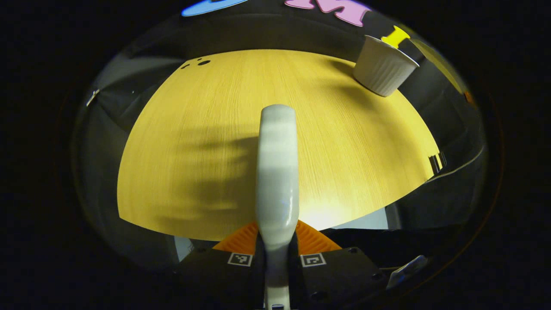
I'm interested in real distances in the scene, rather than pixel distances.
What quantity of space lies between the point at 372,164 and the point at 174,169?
14.96 inches

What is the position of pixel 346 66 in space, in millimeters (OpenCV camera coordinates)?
(336, -491, 444)

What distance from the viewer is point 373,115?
0.29 metres

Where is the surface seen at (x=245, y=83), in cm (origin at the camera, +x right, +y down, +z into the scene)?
(-7.9, -22.2, 31.0)

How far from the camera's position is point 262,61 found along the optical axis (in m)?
0.39

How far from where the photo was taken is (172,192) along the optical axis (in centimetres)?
18.3

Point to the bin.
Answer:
(382, 69)

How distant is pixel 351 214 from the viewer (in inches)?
7.43

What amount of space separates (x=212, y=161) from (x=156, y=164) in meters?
0.13

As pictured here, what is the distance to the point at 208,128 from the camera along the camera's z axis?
0.789ft

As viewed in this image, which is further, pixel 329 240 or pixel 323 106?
pixel 323 106

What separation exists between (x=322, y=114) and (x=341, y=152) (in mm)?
105

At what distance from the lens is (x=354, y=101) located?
309 millimetres

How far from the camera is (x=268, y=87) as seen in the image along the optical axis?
1.001 feet

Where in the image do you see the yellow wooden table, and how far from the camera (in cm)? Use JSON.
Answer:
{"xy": [194, 150], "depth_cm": 21.9}

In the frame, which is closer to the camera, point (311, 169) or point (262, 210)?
point (262, 210)

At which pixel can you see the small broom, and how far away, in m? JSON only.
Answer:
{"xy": [277, 172], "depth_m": 0.111}

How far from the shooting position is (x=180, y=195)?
18.2 centimetres

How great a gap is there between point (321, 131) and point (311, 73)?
27.3 centimetres

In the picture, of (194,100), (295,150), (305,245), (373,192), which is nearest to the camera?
(305,245)
